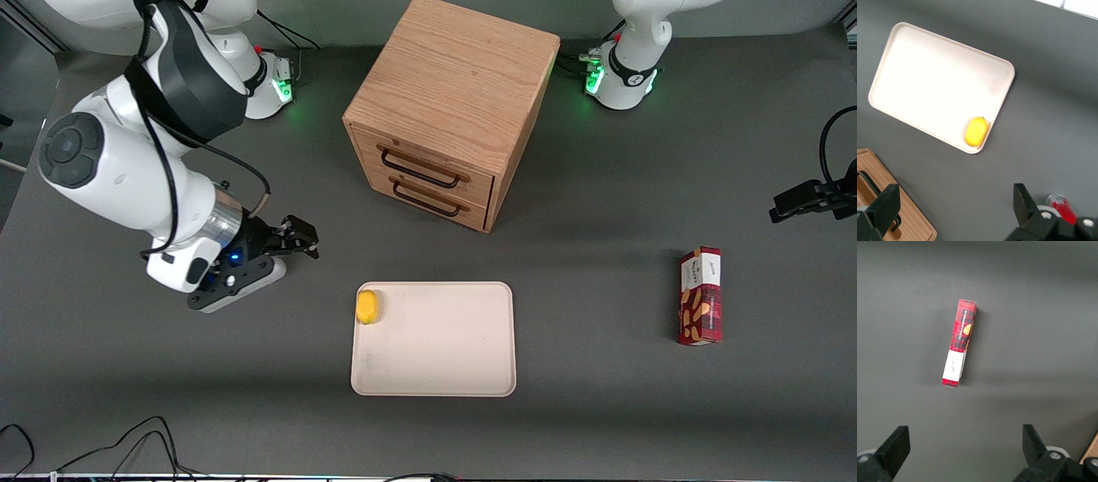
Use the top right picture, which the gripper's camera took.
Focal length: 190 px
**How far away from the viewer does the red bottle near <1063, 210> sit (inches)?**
About 17.5in.

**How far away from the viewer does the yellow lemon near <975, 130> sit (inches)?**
About 19.6in.

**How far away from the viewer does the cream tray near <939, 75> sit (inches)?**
About 21.5in.

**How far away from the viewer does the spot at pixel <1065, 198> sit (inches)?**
About 20.0in.

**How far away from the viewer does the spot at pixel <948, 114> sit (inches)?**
About 21.6in.

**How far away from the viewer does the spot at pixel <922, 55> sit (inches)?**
About 21.7in.

